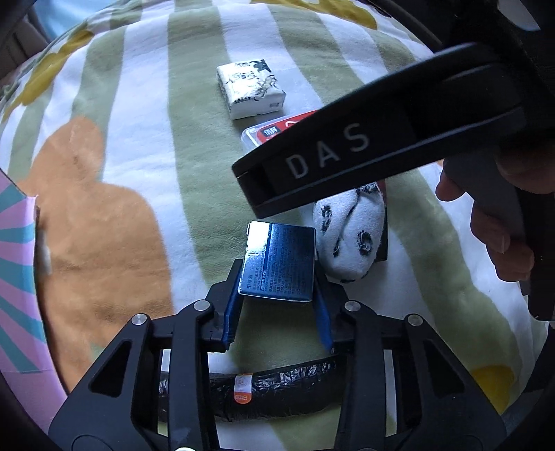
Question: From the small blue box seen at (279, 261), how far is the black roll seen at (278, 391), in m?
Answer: Approximately 0.071 m.

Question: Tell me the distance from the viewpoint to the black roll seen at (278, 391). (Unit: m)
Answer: It's roughly 0.081 m from the lens.

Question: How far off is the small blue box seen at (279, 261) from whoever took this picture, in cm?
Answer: Depth: 9.8 cm.

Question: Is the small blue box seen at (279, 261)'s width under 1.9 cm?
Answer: no

